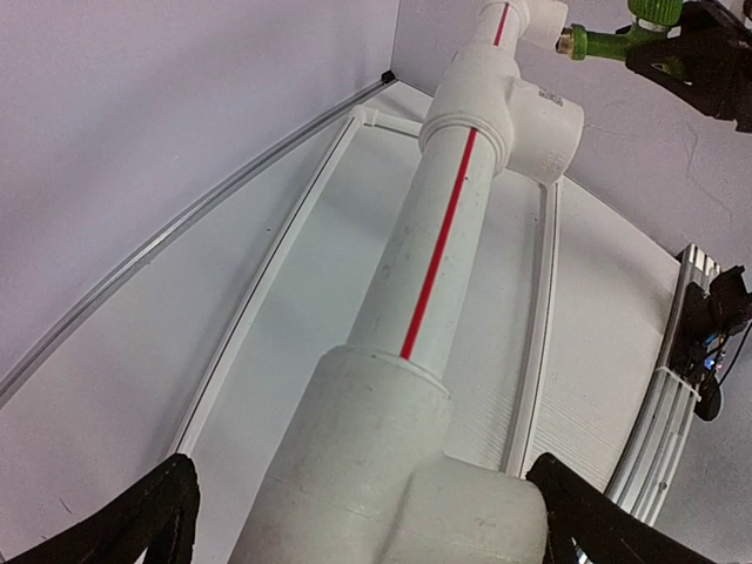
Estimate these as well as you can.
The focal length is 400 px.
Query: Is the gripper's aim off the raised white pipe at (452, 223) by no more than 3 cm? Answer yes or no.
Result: no
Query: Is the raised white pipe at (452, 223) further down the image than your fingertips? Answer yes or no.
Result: no
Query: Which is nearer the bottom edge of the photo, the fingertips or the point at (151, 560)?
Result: the point at (151, 560)
